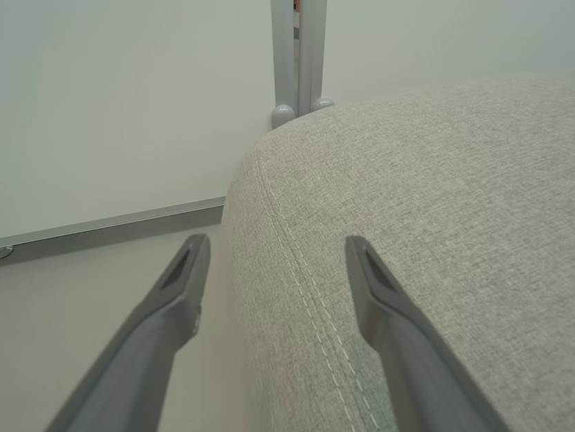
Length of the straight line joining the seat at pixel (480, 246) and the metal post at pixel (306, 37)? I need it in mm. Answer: approximately 456 millimeters
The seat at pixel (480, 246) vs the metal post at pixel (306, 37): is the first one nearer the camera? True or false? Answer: true
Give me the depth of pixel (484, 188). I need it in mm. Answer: approximately 180 millimeters
